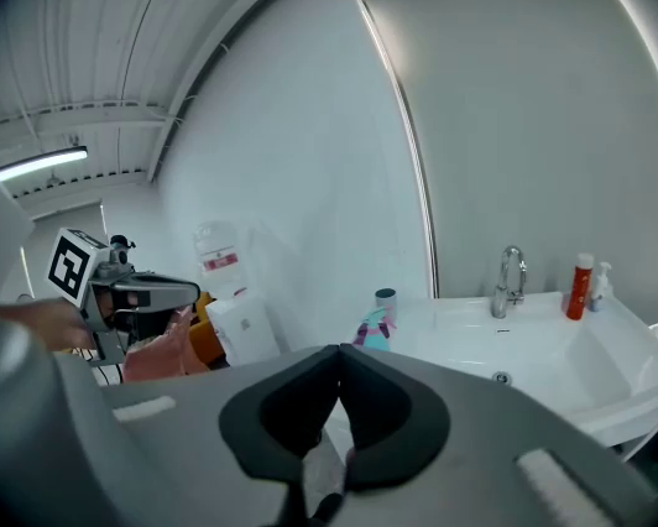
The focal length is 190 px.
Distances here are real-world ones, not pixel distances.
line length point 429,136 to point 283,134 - 66.5 cm
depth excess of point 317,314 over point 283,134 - 26.4 cm
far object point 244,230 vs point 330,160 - point 244,230
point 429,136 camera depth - 58.5 cm
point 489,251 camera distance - 61.0 cm
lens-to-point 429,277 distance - 68.1 cm
